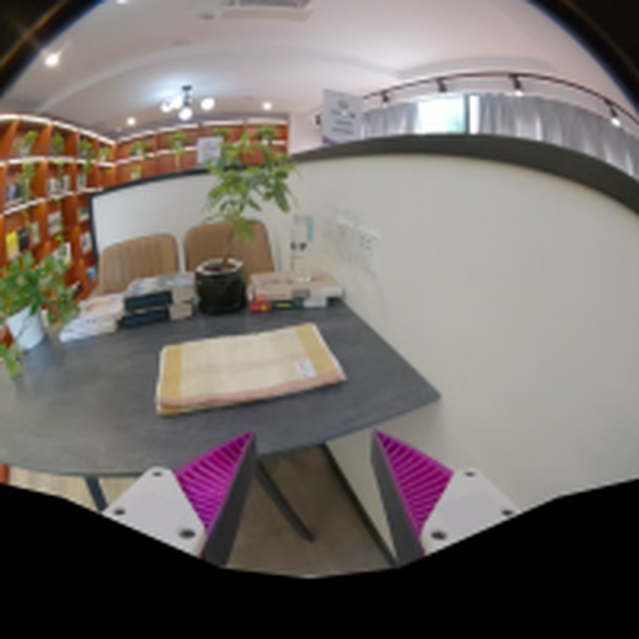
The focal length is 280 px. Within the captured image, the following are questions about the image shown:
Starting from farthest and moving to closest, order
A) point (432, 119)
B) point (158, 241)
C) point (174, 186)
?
point (432, 119) → point (174, 186) → point (158, 241)

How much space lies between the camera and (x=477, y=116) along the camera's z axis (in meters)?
1.553

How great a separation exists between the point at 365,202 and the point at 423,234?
0.204 m

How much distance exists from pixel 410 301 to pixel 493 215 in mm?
251

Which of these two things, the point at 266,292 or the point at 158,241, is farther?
the point at 158,241

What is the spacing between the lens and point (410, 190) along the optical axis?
1.515 ft

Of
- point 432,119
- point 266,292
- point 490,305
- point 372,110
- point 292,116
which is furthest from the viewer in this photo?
point 292,116

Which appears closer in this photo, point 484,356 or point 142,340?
point 484,356

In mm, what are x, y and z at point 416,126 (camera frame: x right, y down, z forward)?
(1049, -2049, 2290)

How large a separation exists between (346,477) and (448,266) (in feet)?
3.089

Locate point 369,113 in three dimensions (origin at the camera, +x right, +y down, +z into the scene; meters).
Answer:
(0.667, -2.683, 2.852)

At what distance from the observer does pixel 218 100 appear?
8.937ft

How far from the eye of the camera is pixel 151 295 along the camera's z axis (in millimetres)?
622

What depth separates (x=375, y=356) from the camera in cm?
57.6

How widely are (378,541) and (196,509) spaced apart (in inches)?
42.04

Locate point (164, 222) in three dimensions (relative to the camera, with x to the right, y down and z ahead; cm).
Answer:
(-95.3, -61.1, 146.4)

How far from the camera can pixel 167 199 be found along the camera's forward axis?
140.7cm

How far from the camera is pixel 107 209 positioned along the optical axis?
4.094 ft

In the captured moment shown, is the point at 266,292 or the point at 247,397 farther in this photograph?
the point at 266,292

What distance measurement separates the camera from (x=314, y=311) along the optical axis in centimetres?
73.9

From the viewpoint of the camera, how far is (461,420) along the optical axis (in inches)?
16.83

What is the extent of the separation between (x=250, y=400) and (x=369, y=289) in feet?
1.247

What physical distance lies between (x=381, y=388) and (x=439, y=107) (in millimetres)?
2856
